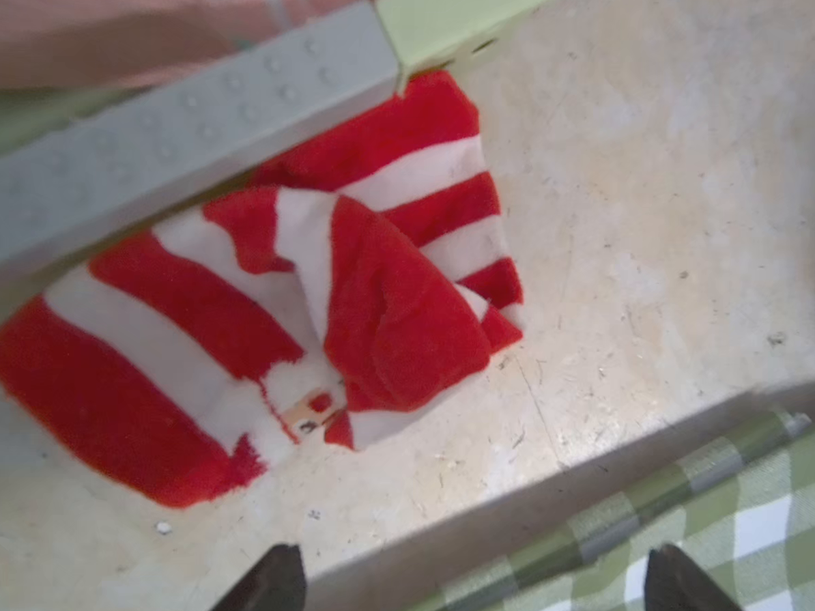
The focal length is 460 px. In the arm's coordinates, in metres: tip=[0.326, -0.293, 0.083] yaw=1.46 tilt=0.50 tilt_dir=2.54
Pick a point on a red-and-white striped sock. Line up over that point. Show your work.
Red-and-white striped sock: at (217, 319)
Going straight down, the gripper lands at: (416, 452)
Offset right in the image: about -0.057 m
Offset up in the image: about 0.045 m
Image right, in the arm's axes = (cos(yaw), sin(yaw)) = (cos(1.46), sin(1.46)) = (0.111, 0.994)
Image up, in the arm's axes = (-sin(yaw), cos(yaw)) = (-0.994, 0.111)
Move = offset right * image right + offset up * image up = -0.057 * (0.111, 0.994) + 0.045 * (-0.994, 0.111) = (-0.051, -0.052) m
New position = tip + move = (0.326, -0.293) + (-0.051, -0.052) = (0.275, -0.345) m
Length of the move = sqrt((-0.051)^2 + (-0.052)^2) = 0.073 m
Lined up before moving (within 0.02 m)? 0.073 >= 0.02, so no
